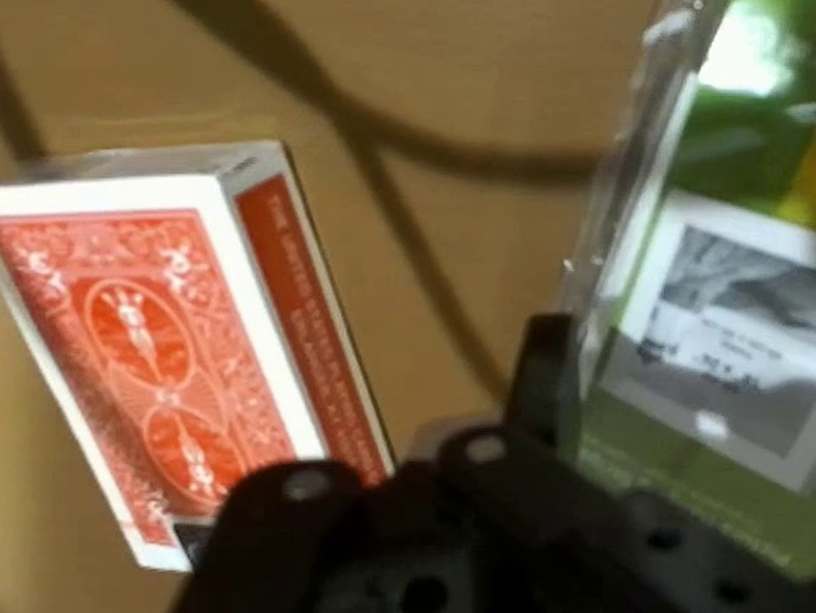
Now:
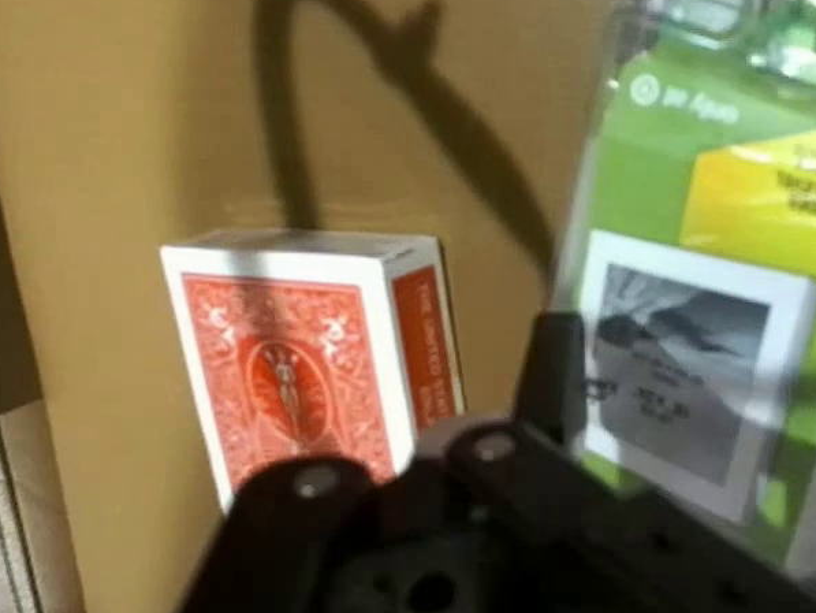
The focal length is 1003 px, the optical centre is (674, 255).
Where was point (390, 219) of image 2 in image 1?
[220, 126]
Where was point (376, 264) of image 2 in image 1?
[212, 181]
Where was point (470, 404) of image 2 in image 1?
[348, 319]
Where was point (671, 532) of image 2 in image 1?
on the gripper
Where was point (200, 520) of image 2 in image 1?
[67, 458]
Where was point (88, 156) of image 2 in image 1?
out of view
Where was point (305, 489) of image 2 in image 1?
on the gripper
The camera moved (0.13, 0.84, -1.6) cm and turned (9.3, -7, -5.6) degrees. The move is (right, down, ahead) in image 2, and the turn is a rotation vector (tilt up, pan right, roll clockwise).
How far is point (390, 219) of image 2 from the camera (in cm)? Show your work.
Same point in image 1: (220, 126)
Lens distortion: small
With the camera's turn undone = (220, 126) rotated by (-9.3, 7, 5.6) degrees = (370, 256)
Parallax in y = 256 − 219 = 37 px
Pixels from centre = 256 − 255 = 1 px
Depth = (focal length × move down − pixels from centre × move ahead) ÷ parallax = (1003 × 0.84 − 1 × (-1.6)) ÷ 37 = (842.52 − (-1.6)) ÷ 37 = 844.12 ÷ 37 = 22.8 cm
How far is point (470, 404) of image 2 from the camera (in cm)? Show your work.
Same point in image 1: (348, 319)
Lens distortion: small
With the camera's turn undone = (348, 319) rotated by (-9.3, 7, 5.6) degrees = (461, 455)
Parallax in y = 455 − 404 = 51 px
Pixels from centre = 455 − 255 = 200 px
Depth = (focal length × move down − pixels from centre × move ahead) ÷ parallax = (1003 × 0.84 − 200 × (-1.6)) ÷ 51 = (842.52 − (-320)) ÷ 51 = 1162.52 ÷ 51 = 22.8 cm
